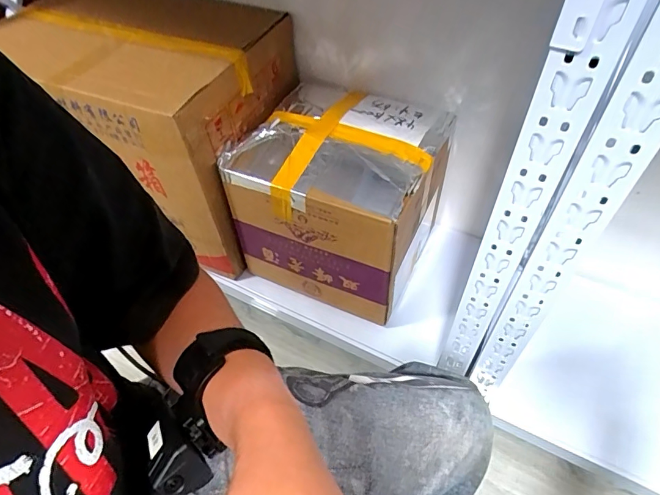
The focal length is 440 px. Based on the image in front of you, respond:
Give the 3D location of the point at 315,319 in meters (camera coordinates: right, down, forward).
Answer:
(-0.032, 0.159, 0.978)

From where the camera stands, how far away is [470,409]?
52.0 cm

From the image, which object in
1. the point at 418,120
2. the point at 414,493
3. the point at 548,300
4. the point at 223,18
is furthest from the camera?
the point at 223,18

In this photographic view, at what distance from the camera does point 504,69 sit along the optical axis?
0.75 metres

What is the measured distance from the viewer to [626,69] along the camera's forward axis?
0.36 m

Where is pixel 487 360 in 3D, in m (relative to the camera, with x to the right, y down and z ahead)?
(0.256, 0.185, 0.718)

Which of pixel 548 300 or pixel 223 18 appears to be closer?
pixel 548 300

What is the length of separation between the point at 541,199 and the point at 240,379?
0.37 meters

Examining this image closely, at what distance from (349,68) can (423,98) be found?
0.17m

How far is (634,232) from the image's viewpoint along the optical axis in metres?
0.95

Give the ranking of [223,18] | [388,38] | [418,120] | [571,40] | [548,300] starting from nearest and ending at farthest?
1. [571,40]
2. [548,300]
3. [388,38]
4. [418,120]
5. [223,18]

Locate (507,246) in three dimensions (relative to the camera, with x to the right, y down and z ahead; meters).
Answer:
(0.215, -0.001, 0.534)

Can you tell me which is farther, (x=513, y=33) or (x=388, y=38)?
(x=388, y=38)

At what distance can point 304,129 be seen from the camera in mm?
843

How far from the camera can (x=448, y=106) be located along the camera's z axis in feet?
3.07

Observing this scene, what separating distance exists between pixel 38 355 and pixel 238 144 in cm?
67.1

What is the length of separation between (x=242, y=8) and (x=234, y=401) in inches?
39.54

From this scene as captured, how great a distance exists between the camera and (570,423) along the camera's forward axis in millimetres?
915

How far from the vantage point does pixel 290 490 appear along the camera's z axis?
7.58 inches

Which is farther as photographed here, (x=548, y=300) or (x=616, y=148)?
(x=548, y=300)

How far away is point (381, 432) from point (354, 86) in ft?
2.58

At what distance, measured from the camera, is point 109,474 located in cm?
24.9

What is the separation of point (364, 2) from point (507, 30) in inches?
9.37
